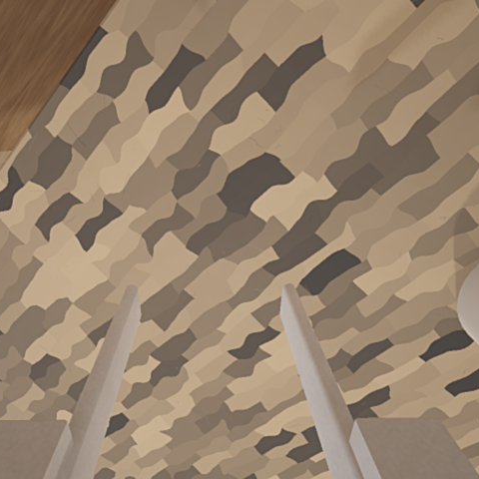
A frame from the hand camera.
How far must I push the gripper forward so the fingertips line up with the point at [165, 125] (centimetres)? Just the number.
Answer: 6.4
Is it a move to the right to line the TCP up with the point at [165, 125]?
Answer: no
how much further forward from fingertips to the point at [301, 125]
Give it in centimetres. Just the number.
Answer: 5.6
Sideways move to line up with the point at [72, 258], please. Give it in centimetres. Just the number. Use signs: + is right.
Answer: -7.3
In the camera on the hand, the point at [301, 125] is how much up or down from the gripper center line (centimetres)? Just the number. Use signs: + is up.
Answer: 4.8
